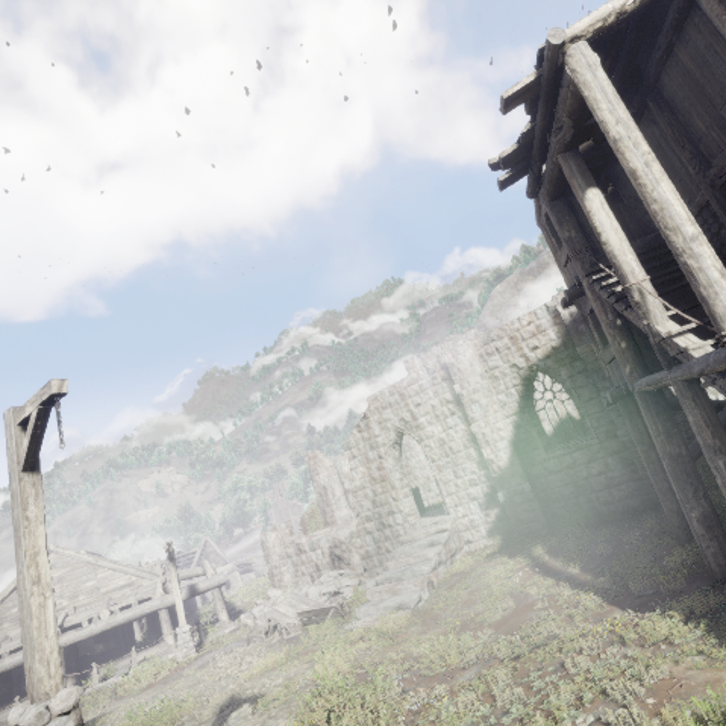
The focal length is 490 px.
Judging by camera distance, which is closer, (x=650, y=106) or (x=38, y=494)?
(x=38, y=494)

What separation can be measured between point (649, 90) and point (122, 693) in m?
26.1

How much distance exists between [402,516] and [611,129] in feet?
59.3

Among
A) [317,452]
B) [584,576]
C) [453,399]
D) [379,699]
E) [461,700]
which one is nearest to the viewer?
[461,700]

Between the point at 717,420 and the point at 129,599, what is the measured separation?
86.2ft

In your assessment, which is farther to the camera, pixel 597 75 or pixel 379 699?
pixel 379 699

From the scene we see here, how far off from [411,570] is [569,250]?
40.9 feet

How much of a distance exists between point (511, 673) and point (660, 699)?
2.93 m

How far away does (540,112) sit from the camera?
345 inches

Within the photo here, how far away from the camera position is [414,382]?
69.7ft

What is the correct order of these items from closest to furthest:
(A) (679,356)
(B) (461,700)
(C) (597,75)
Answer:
1. (C) (597,75)
2. (A) (679,356)
3. (B) (461,700)

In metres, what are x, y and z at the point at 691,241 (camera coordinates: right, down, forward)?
(4.42, -1.63, 6.11)

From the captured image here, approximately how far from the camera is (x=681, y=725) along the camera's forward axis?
19.0 feet

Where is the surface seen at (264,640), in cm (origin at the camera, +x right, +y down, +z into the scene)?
(-360, 1031, 1967)

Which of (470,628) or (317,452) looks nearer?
(470,628)

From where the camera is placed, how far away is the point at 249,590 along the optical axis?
115 ft

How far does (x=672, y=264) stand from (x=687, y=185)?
185 cm

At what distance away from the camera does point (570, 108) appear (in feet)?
25.8

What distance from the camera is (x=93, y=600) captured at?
25.9 metres

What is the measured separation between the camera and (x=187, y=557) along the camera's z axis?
53194 millimetres

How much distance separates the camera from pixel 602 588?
1207cm

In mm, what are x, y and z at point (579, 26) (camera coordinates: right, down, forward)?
(3508, -5428, 7120)

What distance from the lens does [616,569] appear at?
12586 millimetres
